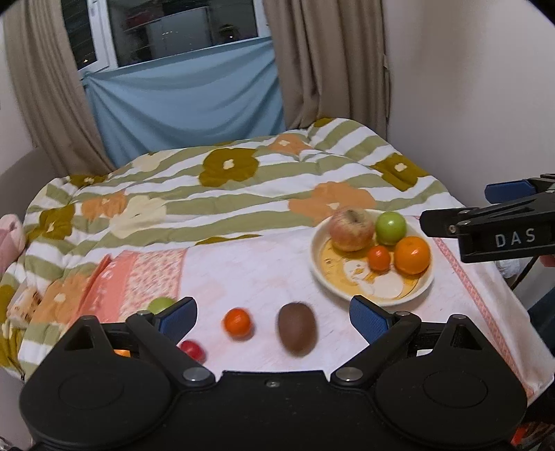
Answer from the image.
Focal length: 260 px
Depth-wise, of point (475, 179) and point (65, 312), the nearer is point (65, 312).
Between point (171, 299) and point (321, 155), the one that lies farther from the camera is point (321, 155).
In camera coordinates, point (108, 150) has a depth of 133.3 cm.
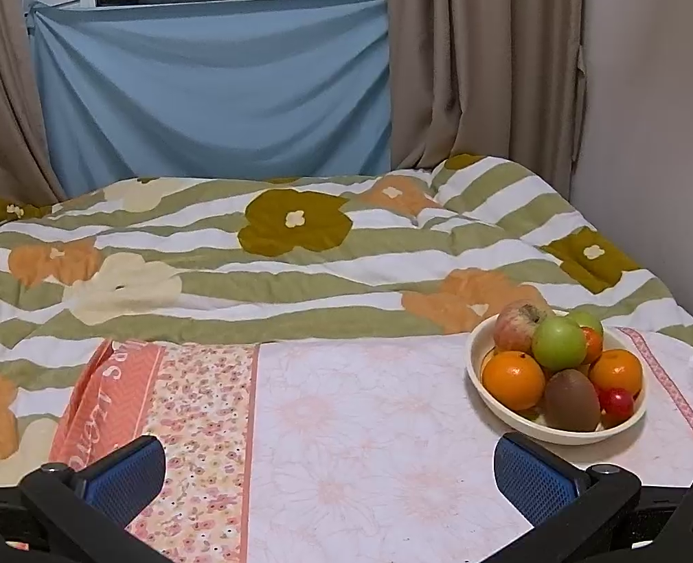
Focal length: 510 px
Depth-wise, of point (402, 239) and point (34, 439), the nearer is point (34, 439).
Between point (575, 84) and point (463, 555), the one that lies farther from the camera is point (575, 84).
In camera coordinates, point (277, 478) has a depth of 40.5 cm.
